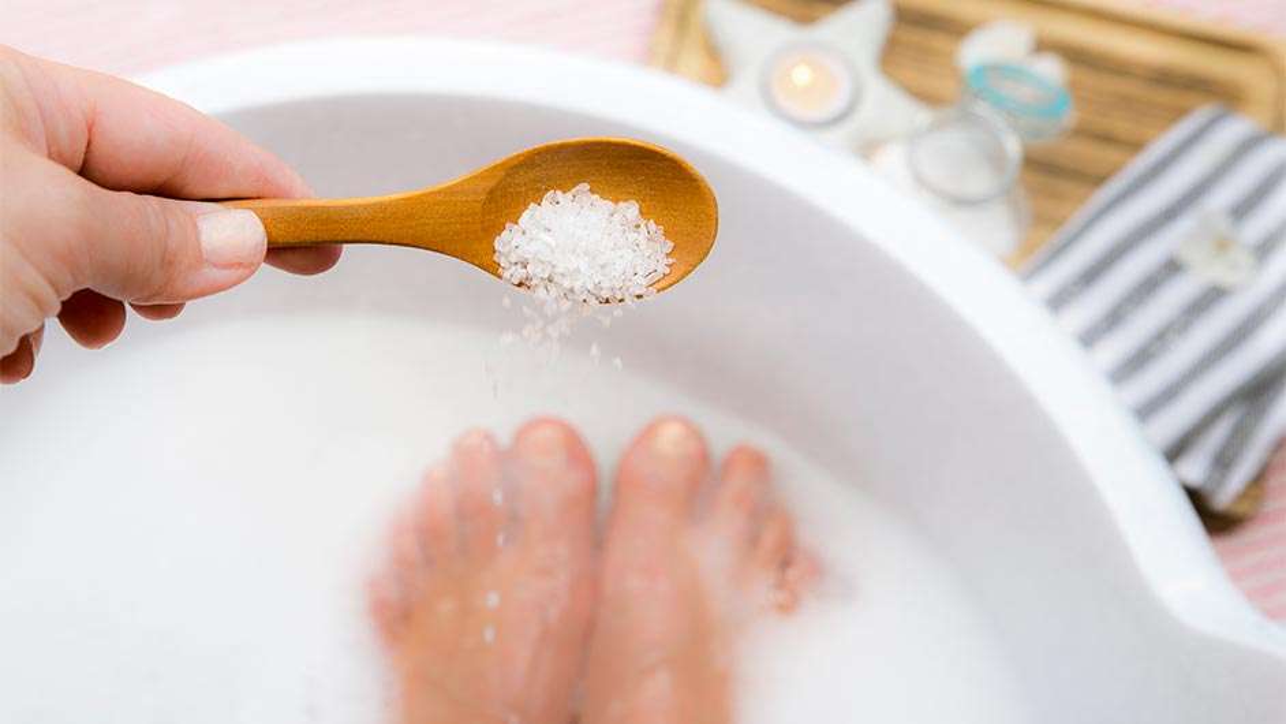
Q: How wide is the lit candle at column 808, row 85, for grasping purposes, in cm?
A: 3.8 cm
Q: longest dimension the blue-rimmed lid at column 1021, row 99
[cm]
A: 4.7 cm
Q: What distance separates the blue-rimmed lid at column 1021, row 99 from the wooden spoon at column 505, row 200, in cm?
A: 28.0 cm
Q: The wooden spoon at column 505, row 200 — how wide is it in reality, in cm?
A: 3.3 cm
